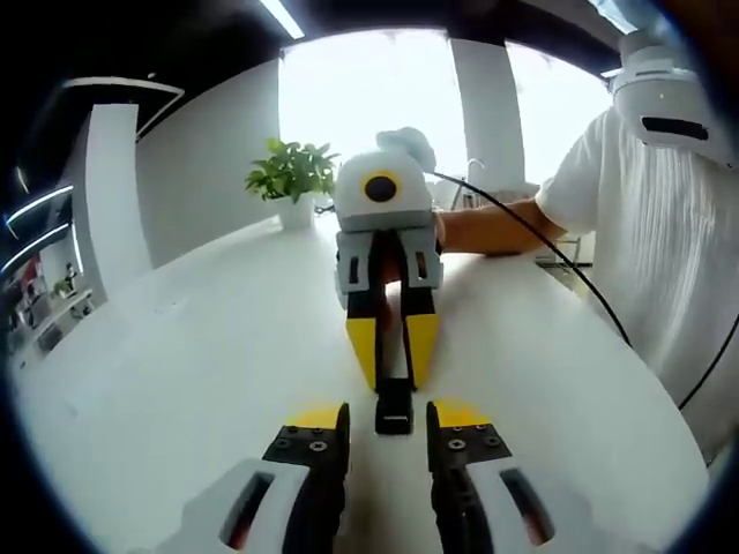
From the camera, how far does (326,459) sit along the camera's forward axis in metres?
0.06

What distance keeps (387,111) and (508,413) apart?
232.1 centimetres

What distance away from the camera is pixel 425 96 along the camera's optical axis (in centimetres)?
164.0

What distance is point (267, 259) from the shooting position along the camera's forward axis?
19.90 inches

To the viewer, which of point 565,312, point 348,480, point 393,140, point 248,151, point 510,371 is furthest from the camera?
point 248,151

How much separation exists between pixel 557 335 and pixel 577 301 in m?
0.09

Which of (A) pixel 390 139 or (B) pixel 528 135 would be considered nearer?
(A) pixel 390 139

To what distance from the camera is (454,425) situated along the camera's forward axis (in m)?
0.08

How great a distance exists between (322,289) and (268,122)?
2282mm

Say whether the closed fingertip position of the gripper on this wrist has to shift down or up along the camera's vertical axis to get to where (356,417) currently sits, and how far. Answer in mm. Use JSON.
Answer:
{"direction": "down", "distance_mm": 30}

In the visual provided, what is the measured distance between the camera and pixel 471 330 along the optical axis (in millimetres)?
210

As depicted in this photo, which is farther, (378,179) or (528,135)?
(528,135)

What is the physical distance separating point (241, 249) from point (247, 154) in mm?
1834

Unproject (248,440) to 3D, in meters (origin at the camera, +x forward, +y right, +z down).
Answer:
(0.119, -0.085, 0.097)

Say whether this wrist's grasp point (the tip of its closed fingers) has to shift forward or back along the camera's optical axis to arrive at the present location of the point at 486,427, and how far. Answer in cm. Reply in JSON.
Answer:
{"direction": "back", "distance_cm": 4.4}

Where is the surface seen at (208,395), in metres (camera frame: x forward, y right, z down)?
(0.152, -0.142, 0.087)

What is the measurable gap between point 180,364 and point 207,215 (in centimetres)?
255.3

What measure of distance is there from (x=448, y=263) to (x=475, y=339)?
0.19 m

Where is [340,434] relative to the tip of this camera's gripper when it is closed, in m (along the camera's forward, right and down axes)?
(-0.042, -0.013, 0.006)

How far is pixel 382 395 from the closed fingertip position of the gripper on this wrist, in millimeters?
24

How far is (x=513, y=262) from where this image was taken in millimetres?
353

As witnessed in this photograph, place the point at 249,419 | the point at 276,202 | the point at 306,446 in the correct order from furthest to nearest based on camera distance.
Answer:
the point at 276,202 → the point at 249,419 → the point at 306,446

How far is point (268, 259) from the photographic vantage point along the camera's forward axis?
1.653ft

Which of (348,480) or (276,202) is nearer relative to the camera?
(348,480)

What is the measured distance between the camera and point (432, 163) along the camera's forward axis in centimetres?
18.6

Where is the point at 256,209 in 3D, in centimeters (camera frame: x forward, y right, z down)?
(204.4, -117.7, -77.4)

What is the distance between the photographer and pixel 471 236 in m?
0.31
